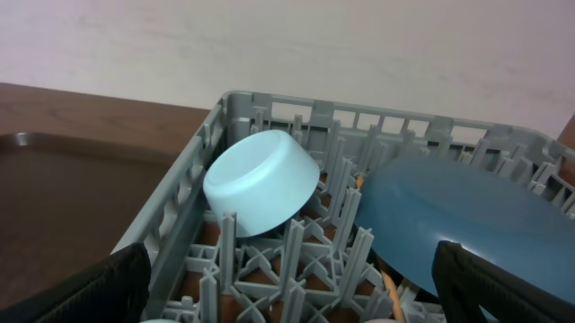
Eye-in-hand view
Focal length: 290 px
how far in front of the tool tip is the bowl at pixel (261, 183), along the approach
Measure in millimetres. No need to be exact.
About 139 mm.
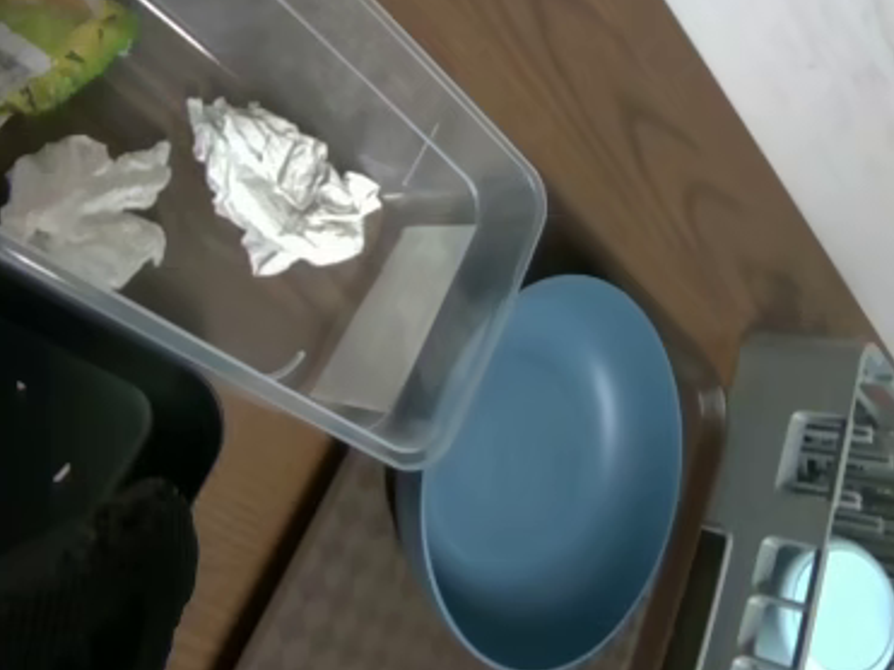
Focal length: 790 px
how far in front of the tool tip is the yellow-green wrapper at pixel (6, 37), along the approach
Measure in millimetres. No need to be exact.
About 177 mm.
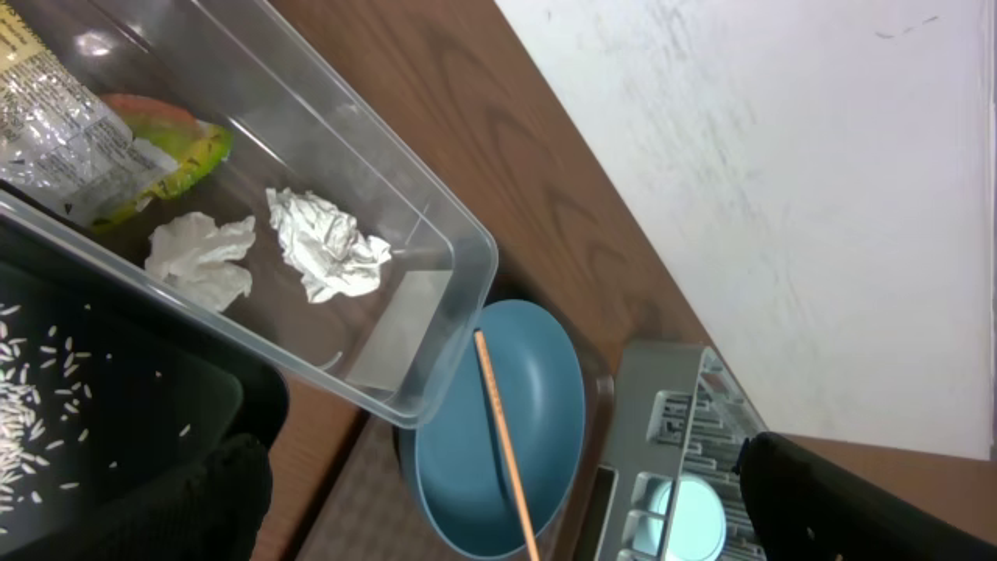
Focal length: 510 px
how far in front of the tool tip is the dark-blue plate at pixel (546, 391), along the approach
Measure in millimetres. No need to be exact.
About 326 mm.
